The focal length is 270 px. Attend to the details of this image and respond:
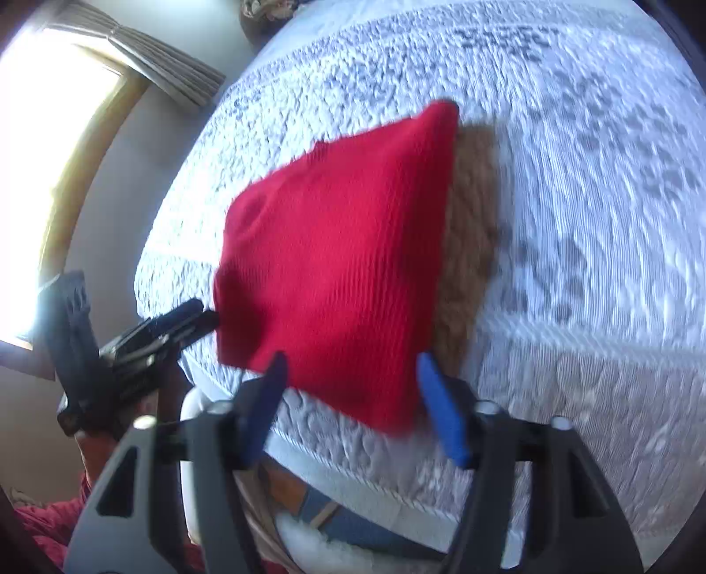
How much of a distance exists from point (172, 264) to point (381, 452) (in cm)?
49.6

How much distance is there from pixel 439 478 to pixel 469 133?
314 millimetres

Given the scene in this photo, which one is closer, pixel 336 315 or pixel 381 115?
pixel 336 315

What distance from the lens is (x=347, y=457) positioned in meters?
0.206

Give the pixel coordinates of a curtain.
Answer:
(153, 53)

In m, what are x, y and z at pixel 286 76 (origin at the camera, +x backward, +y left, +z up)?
(-0.482, 0.162, 0.508)

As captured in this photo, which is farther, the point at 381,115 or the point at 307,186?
the point at 381,115

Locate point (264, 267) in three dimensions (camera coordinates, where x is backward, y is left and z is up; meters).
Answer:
(-0.254, 0.087, 0.022)

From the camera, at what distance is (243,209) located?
0.287 m

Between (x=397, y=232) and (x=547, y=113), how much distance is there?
0.222m

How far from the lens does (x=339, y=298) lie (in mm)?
194

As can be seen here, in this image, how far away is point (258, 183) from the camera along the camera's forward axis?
304 mm

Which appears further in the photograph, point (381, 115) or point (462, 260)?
point (381, 115)

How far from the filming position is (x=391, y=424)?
17.3 cm

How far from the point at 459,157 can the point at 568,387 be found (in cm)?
21.7

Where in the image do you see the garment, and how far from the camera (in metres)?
(335, 247), 0.209 metres

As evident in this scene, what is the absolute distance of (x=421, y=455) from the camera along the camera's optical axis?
6.80 inches

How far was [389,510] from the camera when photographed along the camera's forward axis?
0.179 m

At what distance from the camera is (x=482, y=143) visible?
216 mm
